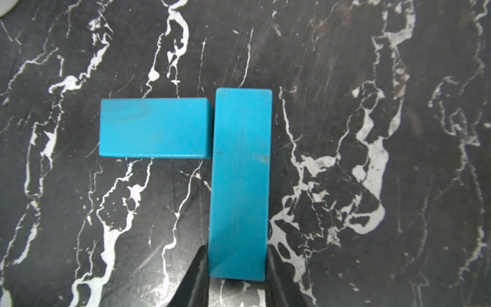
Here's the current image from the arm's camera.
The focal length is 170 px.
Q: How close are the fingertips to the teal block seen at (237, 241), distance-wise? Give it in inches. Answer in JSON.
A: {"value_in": 0.8}
